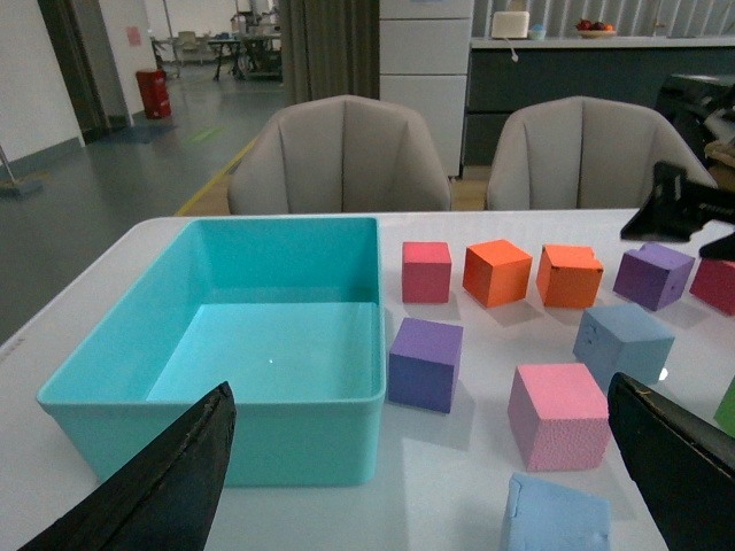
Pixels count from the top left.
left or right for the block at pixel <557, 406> Should be right.
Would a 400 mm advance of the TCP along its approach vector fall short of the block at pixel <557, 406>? No.
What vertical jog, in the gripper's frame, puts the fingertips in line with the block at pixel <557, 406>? Move 185 mm down.
